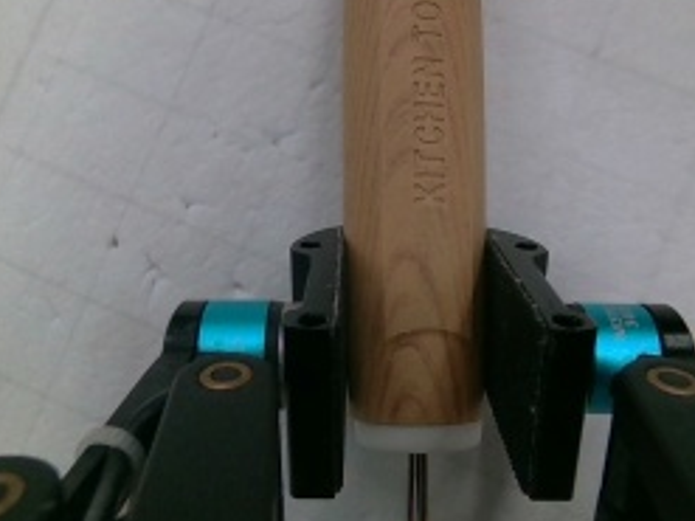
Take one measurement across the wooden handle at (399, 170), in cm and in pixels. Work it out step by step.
True span ≈ 1.9 cm
Edge pixels: (347, 170), (482, 170)
Span in pixels = 482 - 347 = 135 px
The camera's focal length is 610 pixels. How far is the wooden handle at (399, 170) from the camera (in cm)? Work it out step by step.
Depth = focal length × true span / span in pixels = 610 × 1.9 / 135 = 8.6 cm
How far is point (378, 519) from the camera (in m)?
0.11
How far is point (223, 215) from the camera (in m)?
0.12
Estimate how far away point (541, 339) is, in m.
0.07
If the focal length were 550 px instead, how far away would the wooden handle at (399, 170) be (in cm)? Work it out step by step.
Depth = focal length × true span / span in pixels = 550 × 1.9 / 135 = 7.7 cm
